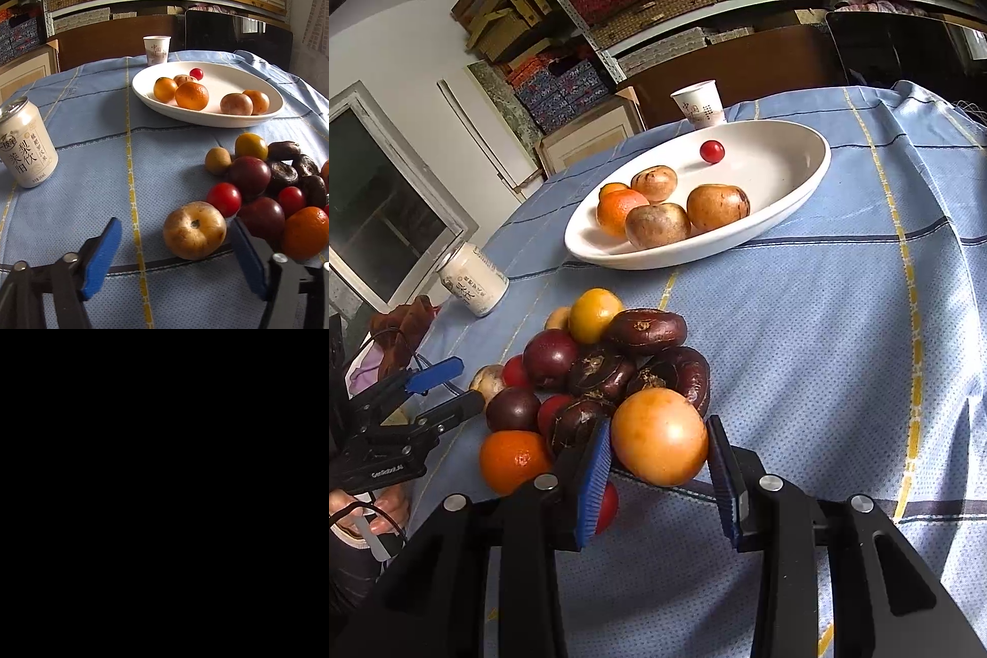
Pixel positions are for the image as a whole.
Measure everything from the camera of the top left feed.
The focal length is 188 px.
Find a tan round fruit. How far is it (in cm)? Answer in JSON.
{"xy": [194, 230], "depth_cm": 11.9}
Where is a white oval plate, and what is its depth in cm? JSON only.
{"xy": [238, 73], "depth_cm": 34.6}
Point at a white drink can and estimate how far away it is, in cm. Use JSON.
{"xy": [24, 147], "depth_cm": 13.6}
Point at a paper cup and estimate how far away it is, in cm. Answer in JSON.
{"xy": [156, 49], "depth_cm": 39.8}
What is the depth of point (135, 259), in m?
0.129
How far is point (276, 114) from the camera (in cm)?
21.3
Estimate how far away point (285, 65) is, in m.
1.213
